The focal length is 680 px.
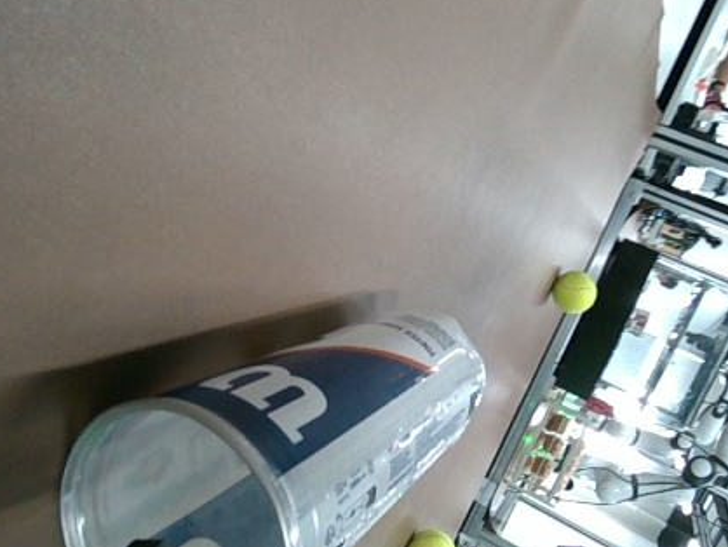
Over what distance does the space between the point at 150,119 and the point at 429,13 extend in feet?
0.483

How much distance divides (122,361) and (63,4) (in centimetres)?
9.6

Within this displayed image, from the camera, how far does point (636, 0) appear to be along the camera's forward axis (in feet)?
2.138

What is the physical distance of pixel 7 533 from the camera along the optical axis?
178 millimetres

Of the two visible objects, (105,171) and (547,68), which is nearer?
(105,171)

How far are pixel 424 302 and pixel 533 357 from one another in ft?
2.924

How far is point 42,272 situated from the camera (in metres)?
0.155

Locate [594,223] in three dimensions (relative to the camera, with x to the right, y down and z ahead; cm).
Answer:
(42.3, -9.0, 122.3)

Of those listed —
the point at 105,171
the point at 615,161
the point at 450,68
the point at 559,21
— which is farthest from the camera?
the point at 615,161

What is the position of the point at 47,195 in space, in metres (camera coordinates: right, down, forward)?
(-0.067, -0.016, 0.148)

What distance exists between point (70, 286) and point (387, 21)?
0.146 m

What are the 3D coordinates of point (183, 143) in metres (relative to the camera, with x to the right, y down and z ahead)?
(-0.046, -0.033, 0.179)

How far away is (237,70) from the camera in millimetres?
186

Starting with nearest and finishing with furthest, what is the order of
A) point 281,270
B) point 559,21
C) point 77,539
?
point 77,539
point 281,270
point 559,21

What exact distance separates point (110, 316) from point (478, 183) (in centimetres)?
30.0

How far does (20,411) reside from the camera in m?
0.165

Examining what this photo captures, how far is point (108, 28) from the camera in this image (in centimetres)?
14.5

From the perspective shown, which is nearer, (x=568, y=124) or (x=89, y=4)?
(x=89, y=4)

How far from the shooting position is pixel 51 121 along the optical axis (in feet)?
0.466

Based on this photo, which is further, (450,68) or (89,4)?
(450,68)

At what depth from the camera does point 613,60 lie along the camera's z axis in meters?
0.687

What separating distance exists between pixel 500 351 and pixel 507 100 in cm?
48.8

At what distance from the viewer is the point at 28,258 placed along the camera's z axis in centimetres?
15.0
